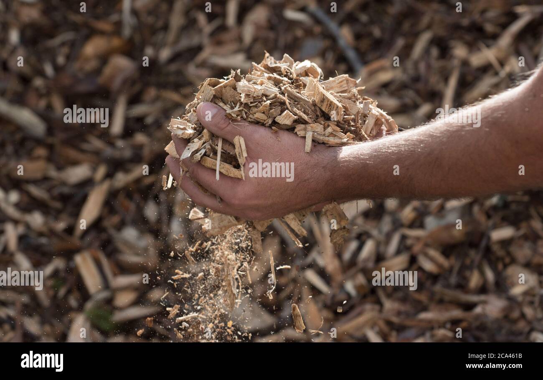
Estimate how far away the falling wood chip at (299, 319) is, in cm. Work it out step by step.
Edge pixels: (292, 303), (302, 332)
True span ≈ 13.1 cm
Apparent span = √((302 − 292)² + (332 − 303)²) = 31 px
Focal length ≈ 510 px
Depth = focal length × true span ÷ apparent span = 510 × 13.1 ÷ 31 = 215.5 cm
